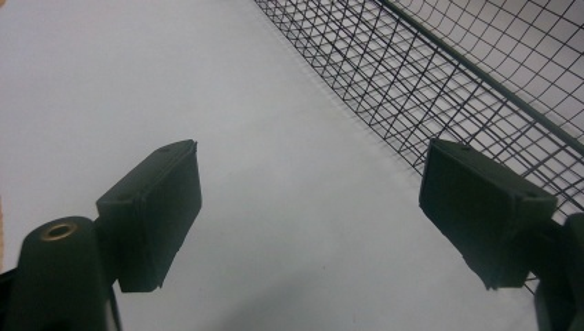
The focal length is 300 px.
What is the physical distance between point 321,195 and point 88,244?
0.422ft

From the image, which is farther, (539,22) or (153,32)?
(539,22)

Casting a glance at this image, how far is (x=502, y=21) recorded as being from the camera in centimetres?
30.6

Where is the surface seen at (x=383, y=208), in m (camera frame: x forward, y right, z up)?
(0.174, 0.053, -0.025)

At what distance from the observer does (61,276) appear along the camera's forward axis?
0.054 m

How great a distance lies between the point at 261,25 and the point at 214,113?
0.382 feet

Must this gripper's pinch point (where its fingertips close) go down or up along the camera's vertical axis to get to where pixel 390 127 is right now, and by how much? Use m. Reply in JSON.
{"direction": "up", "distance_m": 0.020}

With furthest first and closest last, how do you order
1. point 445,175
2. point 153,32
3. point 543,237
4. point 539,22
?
point 539,22 → point 153,32 → point 445,175 → point 543,237

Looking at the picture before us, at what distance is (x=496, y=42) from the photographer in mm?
284

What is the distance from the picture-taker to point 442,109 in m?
0.225

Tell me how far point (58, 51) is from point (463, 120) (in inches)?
12.13

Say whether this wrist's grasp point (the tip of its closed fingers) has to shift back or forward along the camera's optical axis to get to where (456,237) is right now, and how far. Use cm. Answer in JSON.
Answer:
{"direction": "back", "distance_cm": 2.0}

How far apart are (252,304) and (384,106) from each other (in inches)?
6.44

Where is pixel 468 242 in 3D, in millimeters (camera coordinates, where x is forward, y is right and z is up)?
(83, 50, -21)

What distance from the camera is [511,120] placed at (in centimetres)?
22.6

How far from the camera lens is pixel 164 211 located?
0.078 metres

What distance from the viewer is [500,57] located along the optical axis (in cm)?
27.2

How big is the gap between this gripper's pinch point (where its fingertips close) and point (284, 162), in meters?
0.079

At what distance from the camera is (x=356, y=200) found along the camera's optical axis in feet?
0.576

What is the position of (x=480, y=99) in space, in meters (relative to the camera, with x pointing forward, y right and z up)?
(0.233, 0.148, 0.052)

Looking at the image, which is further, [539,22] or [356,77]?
[539,22]

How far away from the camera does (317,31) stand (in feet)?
0.844

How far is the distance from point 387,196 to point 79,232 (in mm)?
155

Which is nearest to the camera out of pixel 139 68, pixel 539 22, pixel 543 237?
pixel 543 237

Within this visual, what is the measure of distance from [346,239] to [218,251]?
67mm

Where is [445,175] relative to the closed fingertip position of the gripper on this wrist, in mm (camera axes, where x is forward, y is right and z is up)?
(-17, 42, -8)

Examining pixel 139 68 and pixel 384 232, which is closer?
pixel 384 232
